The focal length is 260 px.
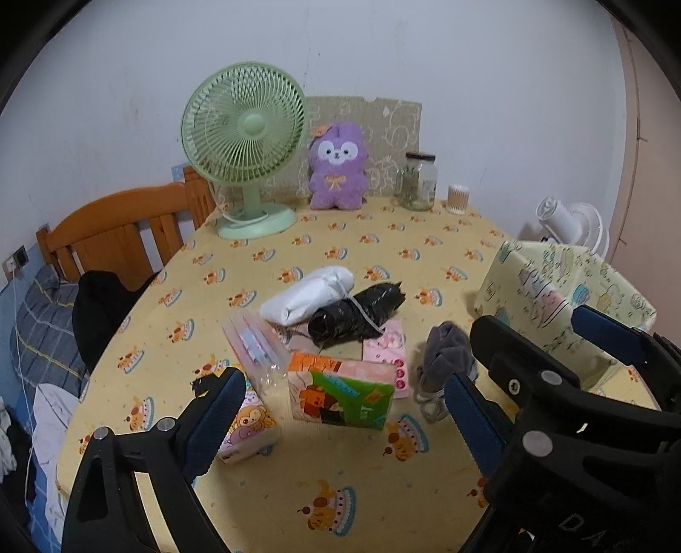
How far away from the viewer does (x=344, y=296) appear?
0.252 m

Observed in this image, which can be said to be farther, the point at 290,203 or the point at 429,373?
the point at 290,203

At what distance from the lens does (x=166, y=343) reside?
0.812 feet

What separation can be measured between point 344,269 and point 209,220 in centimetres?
46.4

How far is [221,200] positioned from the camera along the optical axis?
63.9 cm

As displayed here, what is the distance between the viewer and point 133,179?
53.2 cm

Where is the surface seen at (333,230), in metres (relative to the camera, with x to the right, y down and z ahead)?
(-0.019, -0.127, 0.482)

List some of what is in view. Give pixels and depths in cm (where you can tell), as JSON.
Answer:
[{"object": "white roll", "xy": [309, 294], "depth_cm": 24.3}, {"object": "purple plush", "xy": [339, 168], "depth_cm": 53.0}, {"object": "pink packet", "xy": [390, 357]}, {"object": "glass jar", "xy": [419, 181]}, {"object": "orange-and-green tissue pack", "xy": [341, 394], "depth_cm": 16.4}, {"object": "yellow tabletop", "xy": [341, 502], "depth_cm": 13.5}]

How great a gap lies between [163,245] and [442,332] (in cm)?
80.2

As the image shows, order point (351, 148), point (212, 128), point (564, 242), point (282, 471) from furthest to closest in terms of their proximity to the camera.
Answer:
point (564, 242) > point (351, 148) > point (212, 128) > point (282, 471)

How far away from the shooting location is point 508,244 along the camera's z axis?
8.50 inches

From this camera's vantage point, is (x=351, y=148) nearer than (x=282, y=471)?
No

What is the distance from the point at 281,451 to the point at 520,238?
3.224 ft

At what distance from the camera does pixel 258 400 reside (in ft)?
0.581

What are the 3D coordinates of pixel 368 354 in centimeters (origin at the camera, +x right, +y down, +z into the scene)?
(2.2, 5.1, 23.1)

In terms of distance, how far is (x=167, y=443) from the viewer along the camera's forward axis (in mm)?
56

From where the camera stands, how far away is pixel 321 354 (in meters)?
0.245

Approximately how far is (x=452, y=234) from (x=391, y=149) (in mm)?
303
